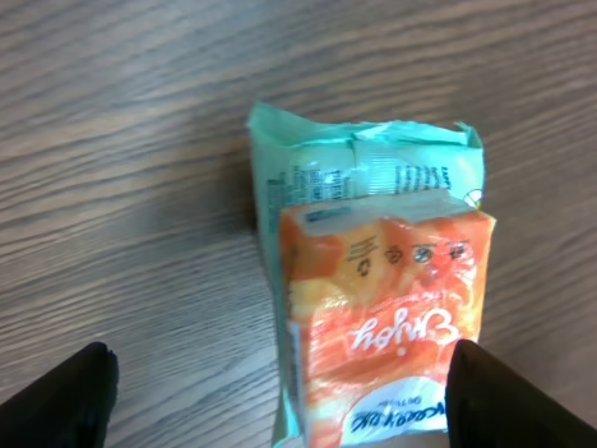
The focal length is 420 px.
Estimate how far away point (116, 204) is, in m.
0.223
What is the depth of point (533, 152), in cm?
25.2
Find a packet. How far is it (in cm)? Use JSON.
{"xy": [384, 254], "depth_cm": 10.8}
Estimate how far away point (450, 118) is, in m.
0.239
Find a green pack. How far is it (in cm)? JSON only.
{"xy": [352, 160], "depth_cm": 12.1}
